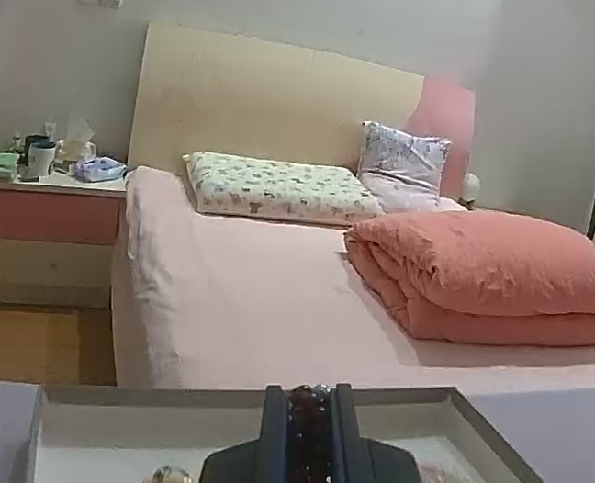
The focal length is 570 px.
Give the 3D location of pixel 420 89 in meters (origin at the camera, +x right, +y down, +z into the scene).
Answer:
(0.536, -0.668, 2.368)

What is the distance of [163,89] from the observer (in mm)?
2039

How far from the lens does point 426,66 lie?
7.889 ft

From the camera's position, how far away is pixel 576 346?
4.631ft

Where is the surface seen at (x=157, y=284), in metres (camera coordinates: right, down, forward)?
(-0.330, 0.099, 1.299)

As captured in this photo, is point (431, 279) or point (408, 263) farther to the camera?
point (408, 263)

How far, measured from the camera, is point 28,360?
1.574 meters

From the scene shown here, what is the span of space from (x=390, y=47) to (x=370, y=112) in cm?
31.4

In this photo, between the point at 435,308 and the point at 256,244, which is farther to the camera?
the point at 256,244

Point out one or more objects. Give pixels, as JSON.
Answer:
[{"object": "dark red bead strand", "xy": [298, 478]}]

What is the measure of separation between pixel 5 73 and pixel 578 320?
2106mm

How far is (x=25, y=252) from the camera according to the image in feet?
5.893

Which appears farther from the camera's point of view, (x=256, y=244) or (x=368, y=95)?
(x=368, y=95)

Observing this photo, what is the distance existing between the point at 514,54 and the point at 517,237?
1518 millimetres

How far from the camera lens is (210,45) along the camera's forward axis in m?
2.045

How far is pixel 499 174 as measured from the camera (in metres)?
2.720

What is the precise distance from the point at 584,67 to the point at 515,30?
0.542m

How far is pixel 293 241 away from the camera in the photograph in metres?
1.718
